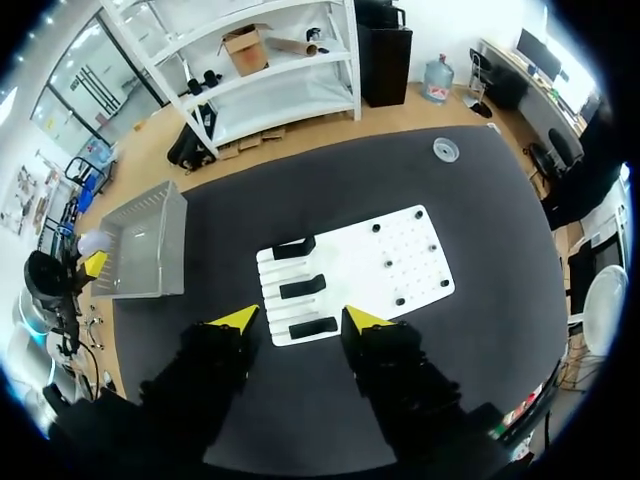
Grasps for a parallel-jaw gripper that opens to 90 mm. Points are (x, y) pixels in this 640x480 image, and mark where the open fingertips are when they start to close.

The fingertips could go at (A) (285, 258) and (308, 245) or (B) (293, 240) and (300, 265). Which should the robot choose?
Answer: B

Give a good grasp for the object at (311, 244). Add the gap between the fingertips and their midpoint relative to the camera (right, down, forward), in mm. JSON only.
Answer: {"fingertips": [[294, 240], [299, 264]], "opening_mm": 41, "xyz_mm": [-18, 29, 329]}

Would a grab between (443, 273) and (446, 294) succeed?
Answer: Yes

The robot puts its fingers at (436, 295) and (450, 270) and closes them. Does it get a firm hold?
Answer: Yes

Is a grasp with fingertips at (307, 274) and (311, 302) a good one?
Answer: Yes

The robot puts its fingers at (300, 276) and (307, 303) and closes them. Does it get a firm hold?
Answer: Yes

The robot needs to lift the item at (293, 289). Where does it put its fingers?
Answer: [[302, 276], [308, 302]]

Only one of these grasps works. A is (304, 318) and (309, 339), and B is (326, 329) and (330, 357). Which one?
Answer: A

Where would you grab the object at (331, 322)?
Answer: [[311, 313], [318, 341]]

